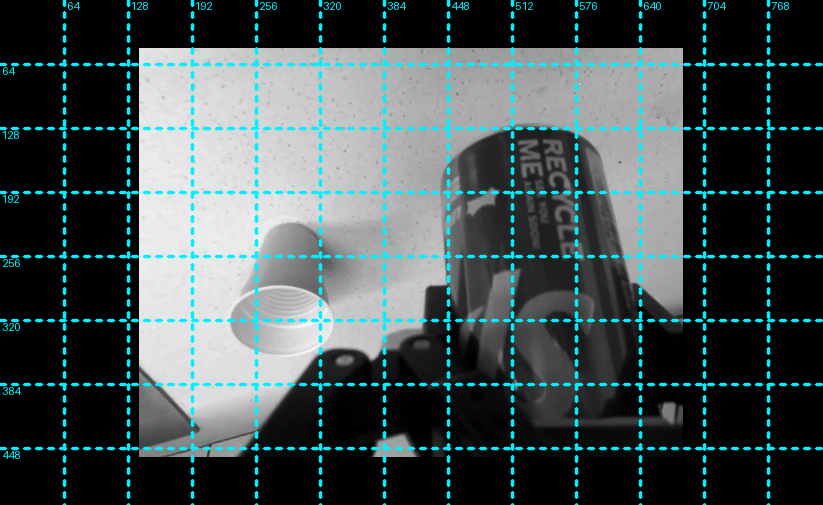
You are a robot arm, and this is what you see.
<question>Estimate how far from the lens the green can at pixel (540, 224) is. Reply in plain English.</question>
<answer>I'd say 0.134 m.</answer>
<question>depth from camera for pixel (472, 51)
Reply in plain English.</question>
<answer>Close to 0.432 m.</answer>
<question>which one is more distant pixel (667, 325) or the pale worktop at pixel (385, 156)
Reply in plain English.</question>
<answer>Looks like the pale worktop at pixel (385, 156).</answer>
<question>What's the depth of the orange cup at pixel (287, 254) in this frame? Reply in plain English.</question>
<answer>About 0.471 m.</answer>
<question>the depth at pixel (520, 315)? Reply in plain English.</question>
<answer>Roughly 0.125 m.</answer>
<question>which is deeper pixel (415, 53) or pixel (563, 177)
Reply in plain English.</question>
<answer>pixel (415, 53)</answer>
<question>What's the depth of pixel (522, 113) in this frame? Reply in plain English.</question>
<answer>Maybe 0.473 m.</answer>
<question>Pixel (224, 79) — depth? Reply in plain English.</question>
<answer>I'd estimate 0.429 m.</answer>
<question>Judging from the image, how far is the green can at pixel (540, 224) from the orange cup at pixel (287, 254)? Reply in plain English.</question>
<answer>Approximately 0.370 m.</answer>
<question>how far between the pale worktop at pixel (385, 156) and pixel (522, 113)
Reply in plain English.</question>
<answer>It comes to 0.141 m.</answer>
